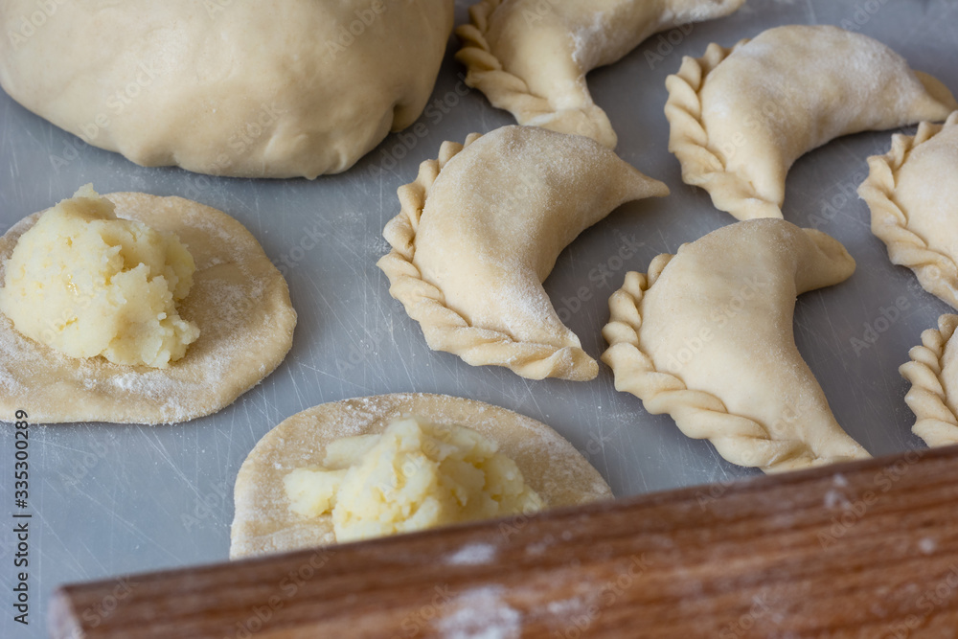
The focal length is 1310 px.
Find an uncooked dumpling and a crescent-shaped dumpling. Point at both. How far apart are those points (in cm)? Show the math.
Uncooked dumpling: pixel (374, 416), depth: about 29.5 cm
Crescent-shaped dumpling: pixel (502, 243), depth: about 31.5 cm
Offset in the image plane: about 5.0 cm
Depth offset = 31.5 - 29.5 = 2.0 cm
Total distance = sqrt(offset in the image plane^2 + depth offset^2) = sqrt(5.0^2 + 2.0^2) = 5.4 cm
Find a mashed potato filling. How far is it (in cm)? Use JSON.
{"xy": [410, 482], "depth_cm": 25.9}
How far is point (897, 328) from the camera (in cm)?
33.9
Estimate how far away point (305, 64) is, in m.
0.320
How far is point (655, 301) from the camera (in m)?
0.319
